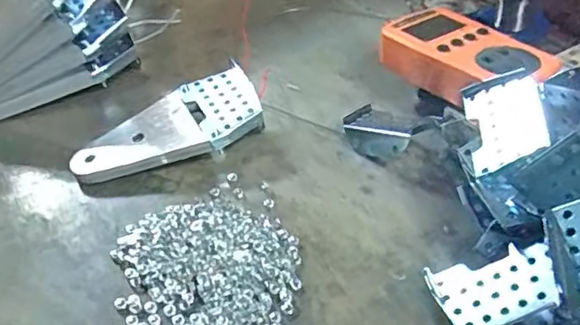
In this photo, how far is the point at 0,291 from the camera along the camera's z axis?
32.7cm

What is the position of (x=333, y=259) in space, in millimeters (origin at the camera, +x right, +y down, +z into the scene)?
(26, 60, 341)

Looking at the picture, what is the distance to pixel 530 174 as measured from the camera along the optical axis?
31.1 cm

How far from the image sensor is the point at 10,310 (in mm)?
319

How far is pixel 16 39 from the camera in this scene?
406 mm

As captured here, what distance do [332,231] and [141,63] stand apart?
0.248 meters

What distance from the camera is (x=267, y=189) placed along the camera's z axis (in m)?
0.385

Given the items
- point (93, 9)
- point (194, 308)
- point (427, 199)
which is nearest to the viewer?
point (194, 308)

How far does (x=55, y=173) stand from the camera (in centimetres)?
39.9

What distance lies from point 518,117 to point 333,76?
183 mm

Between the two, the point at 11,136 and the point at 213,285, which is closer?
the point at 213,285

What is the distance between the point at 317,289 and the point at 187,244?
0.273 ft

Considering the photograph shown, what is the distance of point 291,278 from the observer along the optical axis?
0.327m

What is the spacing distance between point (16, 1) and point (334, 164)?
26.4 cm

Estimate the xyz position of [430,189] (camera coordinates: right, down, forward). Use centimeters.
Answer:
(9.7, 1.9, 38.4)

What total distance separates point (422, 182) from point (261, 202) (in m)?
0.113

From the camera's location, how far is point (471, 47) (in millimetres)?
392

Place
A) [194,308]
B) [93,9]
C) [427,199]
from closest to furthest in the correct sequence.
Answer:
[194,308], [427,199], [93,9]

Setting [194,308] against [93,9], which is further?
[93,9]

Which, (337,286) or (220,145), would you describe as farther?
(220,145)

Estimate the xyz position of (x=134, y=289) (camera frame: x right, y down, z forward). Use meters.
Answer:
(-0.091, 0.075, 0.324)

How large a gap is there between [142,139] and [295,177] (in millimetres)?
114

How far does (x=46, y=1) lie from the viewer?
15.61 inches
